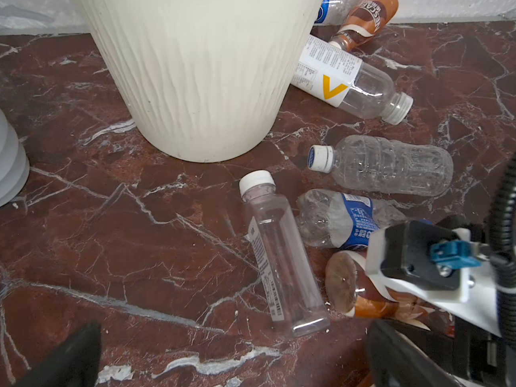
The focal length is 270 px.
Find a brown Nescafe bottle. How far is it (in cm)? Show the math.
Location: (374, 13)
Endpoints: (354, 8), (377, 31)
Apparent size = √((377 - 354)² + (31 - 8)²) = 33 px
Real size ≈ 5.3 cm
Distance from the camera = focal length × real size / apparent size = 270 × 5.3 / 33 = 43.4 cm
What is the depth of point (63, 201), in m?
0.33
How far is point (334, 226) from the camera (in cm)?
29.1
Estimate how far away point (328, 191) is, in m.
0.31
